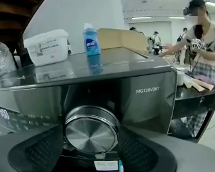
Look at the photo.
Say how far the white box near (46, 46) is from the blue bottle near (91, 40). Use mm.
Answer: Around 160 millimetres.
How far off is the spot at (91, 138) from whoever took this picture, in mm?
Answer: Maybe 100 millimetres.
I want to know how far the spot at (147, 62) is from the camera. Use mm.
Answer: Roughly 133 millimetres from the viewpoint.
